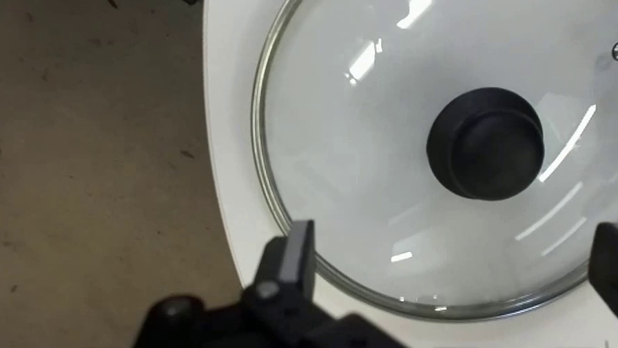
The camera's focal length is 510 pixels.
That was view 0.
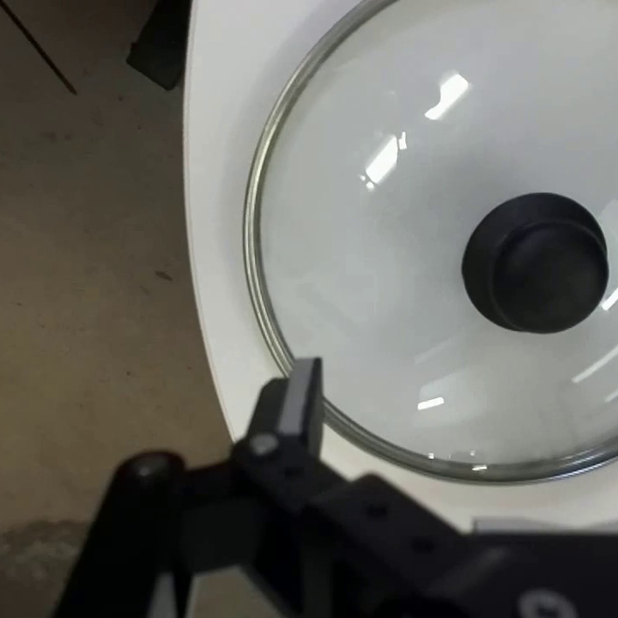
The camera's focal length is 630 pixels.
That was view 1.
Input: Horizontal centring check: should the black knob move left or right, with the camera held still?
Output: Left
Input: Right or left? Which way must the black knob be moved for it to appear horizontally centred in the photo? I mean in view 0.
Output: Left
